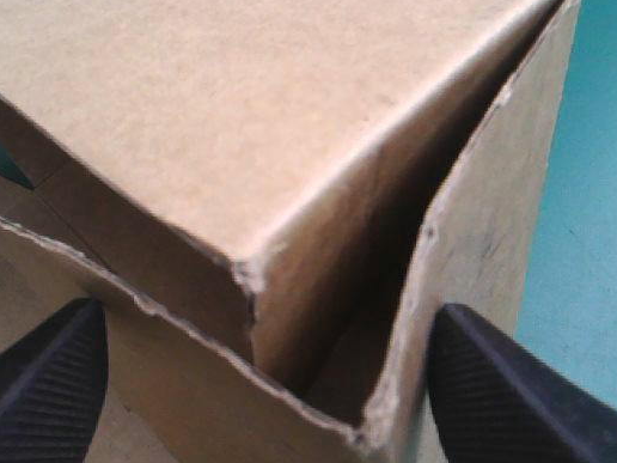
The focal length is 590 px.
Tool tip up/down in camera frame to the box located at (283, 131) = up
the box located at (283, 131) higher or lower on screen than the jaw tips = higher
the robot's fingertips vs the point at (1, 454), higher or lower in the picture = higher
